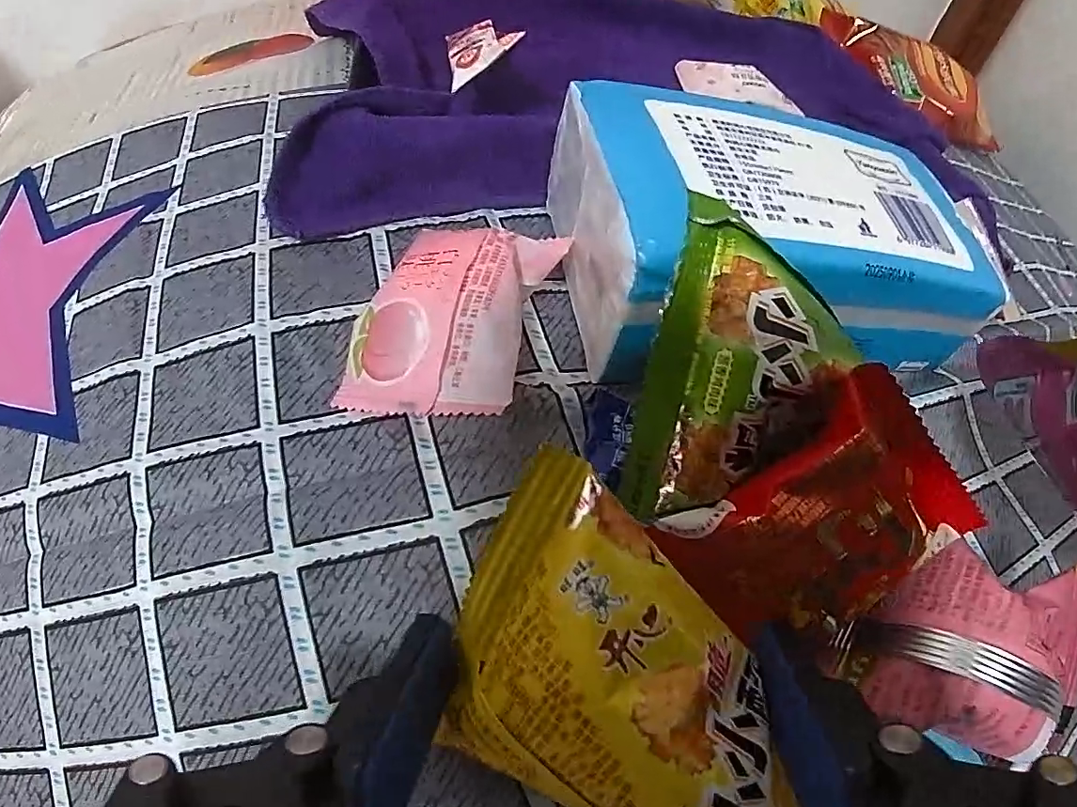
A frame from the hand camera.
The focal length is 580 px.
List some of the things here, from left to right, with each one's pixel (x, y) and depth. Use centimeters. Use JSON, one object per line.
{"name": "blue snack wrapper", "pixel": [609, 417], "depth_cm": 15.0}
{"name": "green snack bag", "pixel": [744, 359], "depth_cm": 11.6}
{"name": "red snack bag", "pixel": [812, 541], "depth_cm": 11.6}
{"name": "blue tissue pack", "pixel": [860, 217], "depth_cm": 15.3}
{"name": "red snack bag", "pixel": [922, 75], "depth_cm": 33.2}

